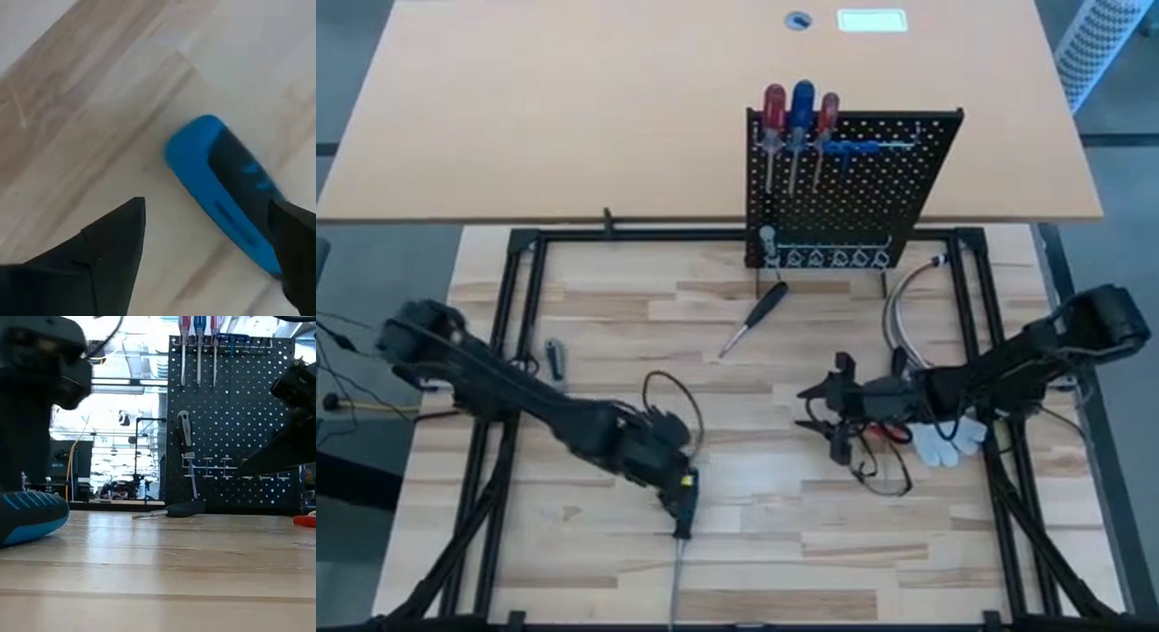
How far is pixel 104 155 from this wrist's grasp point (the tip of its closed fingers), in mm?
57

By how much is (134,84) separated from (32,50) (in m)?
0.045

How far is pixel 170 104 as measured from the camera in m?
0.141

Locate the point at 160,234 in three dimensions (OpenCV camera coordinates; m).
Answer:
(0.002, 0.040, 0.149)

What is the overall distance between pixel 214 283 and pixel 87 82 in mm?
128

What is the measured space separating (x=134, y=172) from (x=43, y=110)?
1.94 inches

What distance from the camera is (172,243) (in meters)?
0.151

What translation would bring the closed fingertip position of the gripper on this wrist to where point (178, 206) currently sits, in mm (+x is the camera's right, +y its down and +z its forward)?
(-7, 5, 41)

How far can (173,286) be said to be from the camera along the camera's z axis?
15.4 cm

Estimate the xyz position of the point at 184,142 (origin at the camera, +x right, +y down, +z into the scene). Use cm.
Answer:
(1.1, -0.7, 11.6)

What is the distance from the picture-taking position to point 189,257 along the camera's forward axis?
0.154m

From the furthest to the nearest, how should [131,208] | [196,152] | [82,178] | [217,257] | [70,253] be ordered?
[217,257]
[82,178]
[196,152]
[131,208]
[70,253]

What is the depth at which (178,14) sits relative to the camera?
13.6cm

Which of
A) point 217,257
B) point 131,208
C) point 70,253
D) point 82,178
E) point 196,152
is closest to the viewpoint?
point 70,253

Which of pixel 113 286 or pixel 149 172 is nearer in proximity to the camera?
pixel 113 286

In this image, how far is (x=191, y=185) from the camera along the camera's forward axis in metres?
0.120

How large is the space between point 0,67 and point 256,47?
4.81 inches

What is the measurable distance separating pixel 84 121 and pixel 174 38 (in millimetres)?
58

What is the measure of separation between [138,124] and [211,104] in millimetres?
40

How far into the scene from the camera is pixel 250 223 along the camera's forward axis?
0.401 feet

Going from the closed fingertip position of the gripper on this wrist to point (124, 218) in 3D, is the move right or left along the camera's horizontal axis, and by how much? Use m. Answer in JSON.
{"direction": "left", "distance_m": 0.028}

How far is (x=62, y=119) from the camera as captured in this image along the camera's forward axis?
13.1 cm

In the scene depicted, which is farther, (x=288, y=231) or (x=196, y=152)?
(x=196, y=152)

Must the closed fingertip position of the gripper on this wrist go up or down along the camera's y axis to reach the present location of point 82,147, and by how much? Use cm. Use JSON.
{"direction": "up", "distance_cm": 2.5}

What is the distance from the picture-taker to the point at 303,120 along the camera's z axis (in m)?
0.159

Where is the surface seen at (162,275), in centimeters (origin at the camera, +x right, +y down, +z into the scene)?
(0.3, 6.3, 15.2)

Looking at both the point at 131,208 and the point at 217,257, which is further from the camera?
the point at 217,257
